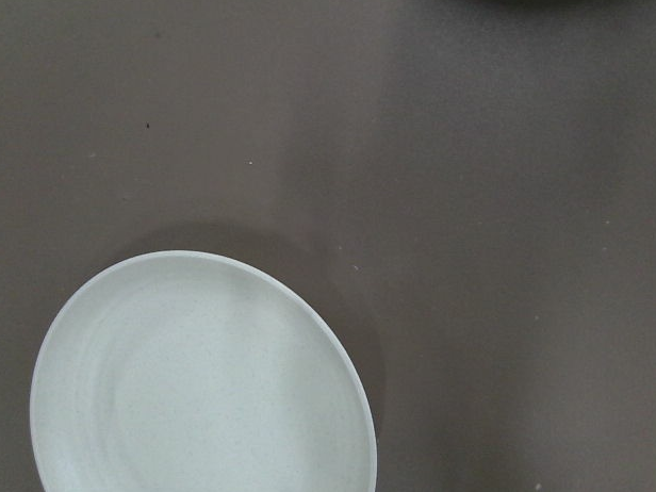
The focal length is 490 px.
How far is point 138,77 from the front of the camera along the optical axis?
0.817ft

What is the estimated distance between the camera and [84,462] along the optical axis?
272mm

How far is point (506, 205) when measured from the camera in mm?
210

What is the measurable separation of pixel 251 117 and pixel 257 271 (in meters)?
0.073

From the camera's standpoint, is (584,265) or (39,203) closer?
(584,265)

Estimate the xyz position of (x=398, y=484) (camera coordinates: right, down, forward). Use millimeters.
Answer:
(34, 113, 233)

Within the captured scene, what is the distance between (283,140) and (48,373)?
0.180m

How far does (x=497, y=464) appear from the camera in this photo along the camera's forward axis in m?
0.220

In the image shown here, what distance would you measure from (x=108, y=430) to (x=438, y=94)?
0.245m

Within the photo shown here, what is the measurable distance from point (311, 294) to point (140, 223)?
9.9 centimetres

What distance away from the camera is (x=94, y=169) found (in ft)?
0.854

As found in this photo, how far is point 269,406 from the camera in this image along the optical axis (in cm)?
24.6

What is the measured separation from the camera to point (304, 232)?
0.234 m

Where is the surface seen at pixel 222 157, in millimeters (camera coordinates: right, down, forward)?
(-52, -44, 241)

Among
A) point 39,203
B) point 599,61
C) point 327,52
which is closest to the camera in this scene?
point 599,61

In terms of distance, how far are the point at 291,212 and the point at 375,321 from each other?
0.065 m

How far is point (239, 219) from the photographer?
0.794 ft

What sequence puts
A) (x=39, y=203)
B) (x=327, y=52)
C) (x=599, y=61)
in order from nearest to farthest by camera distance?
1. (x=599, y=61)
2. (x=327, y=52)
3. (x=39, y=203)

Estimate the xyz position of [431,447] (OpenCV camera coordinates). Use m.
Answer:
(0.048, 0.093, 0.227)

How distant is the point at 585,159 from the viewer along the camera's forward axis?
0.660ft

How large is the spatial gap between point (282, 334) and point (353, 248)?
2.14 inches

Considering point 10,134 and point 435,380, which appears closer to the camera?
point 435,380

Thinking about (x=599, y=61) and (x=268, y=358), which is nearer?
(x=599, y=61)
